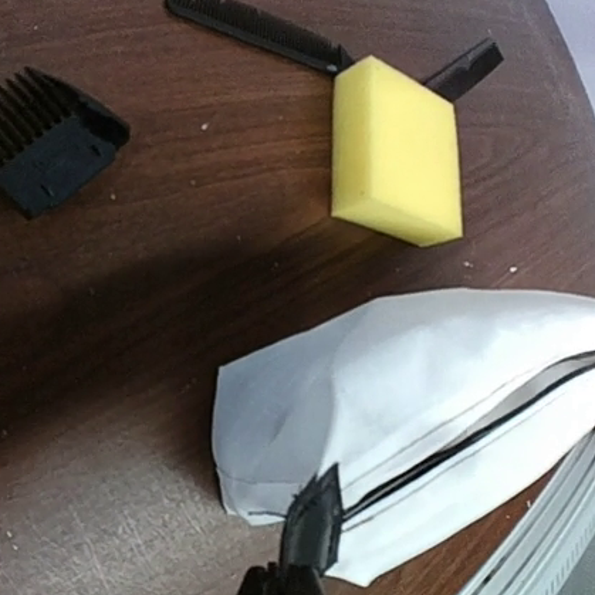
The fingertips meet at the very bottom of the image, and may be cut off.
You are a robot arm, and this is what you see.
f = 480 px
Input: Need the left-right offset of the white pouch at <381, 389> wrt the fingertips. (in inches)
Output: right: 1.1
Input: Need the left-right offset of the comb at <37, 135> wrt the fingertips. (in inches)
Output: left: 3.6
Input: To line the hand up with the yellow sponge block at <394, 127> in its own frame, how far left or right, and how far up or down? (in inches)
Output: right: 2.2; up: 3.7
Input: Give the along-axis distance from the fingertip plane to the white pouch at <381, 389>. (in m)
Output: 0.051
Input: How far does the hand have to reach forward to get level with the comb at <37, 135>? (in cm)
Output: 10.9
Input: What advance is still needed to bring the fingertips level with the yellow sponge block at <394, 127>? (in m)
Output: 0.180
